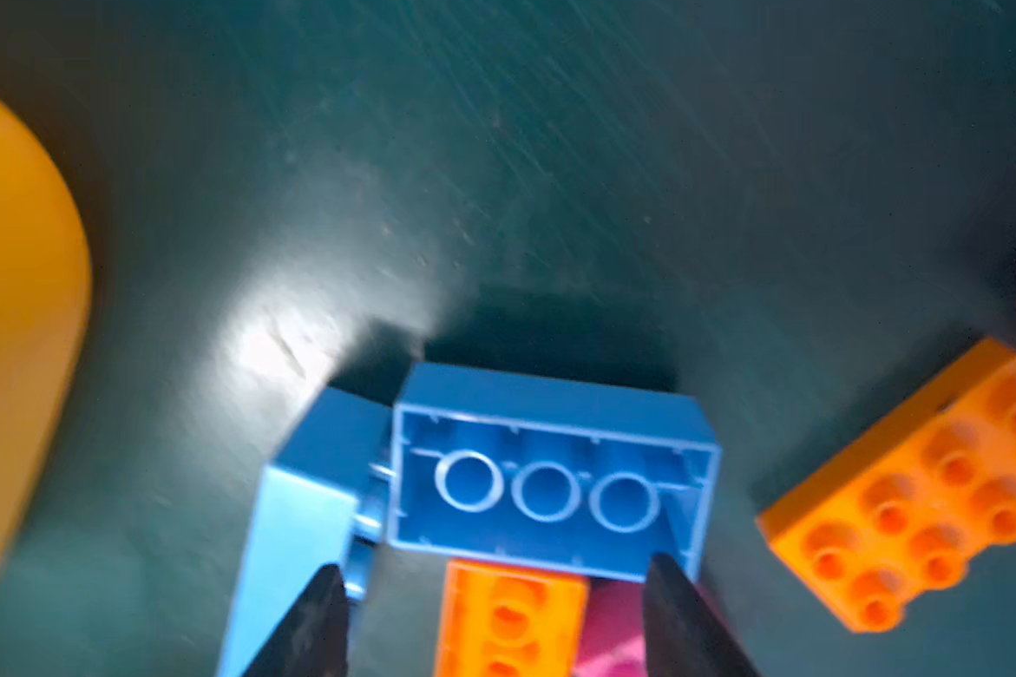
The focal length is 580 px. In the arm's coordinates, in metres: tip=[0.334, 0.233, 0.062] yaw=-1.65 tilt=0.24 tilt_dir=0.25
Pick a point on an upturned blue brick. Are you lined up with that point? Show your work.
Upturned blue brick: at (552, 473)
Spot straight below the gripper: (486, 490)
Error right in the image ≈ 0.014 m
Error up in the image ≈ 0.000 m
Image right, in the arm's axes = (cos(yaw), sin(yaw)) = (cos(-1.65), sin(-1.65)) = (-0.079, -0.997)
Image up, in the arm's axes = (-sin(yaw), cos(yaw)) = (0.997, -0.079)
Move = error right × image right + error up × image up = 0.014 × (-0.079, -0.997) + 0.000 × (0.997, -0.079) = (-0.001, -0.014) m
New position = tip + move = (0.334, 0.233) + (-0.001, -0.014) = (0.333, 0.219) m
Length of the move = √((-0.001)² + (-0.014)²) = 0.014 m
Lined up (within 0.02 m)? 0.014 < 0.02, so yes
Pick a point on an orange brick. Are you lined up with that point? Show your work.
Orange brick: at (501, 671)
Spot straight below the gripper: (486, 490)
Error right in the image ≈ 0.004 m
Error up in the image ≈ -0.059 m
Image right, in the arm's axes = (cos(yaw), sin(yaw)) = (cos(-1.65), sin(-1.65)) = (-0.079, -0.997)
Image up, in the arm's axes = (-sin(yaw), cos(yaw)) = (0.997, -0.079)
Move = error right × image right + error up × image up = 0.004 × (-0.079, -0.997) + (-0.059) × (0.997, -0.079) = (-0.059, 0.001) m
New position = tip + move = (0.334, 0.233) + (-0.059, 0.001) = (0.275, 0.234) m
Length of the move = √((-0.059)² + 0.001²) = 0.059 m
Lined up (within 0.02 m)? 0.059 ≥ 0.02, so no
